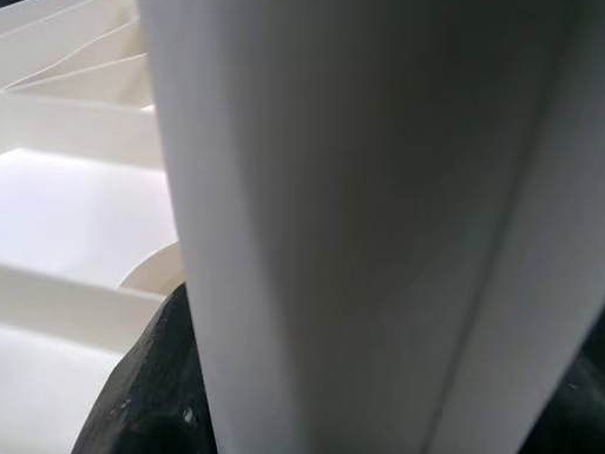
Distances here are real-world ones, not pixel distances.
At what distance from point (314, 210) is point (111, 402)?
0.036 metres

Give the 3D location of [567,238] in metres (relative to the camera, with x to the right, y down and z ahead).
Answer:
(0.031, 0.001, 0.057)

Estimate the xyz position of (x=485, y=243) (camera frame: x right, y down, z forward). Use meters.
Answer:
(0.021, 0.002, 0.055)

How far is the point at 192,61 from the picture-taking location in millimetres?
56

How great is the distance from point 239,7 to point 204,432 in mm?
51

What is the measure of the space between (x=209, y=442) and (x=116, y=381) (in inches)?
0.58

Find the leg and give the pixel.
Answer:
(387,219)

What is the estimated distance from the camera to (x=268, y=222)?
2.27 inches

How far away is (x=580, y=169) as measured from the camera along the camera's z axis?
5.3 cm

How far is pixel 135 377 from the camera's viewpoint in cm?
6.1

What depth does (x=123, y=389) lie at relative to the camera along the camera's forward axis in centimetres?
6.1

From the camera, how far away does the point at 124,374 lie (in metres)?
0.063

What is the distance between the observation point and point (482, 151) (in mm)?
50

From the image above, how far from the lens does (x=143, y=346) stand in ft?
0.216

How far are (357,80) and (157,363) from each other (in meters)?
0.044
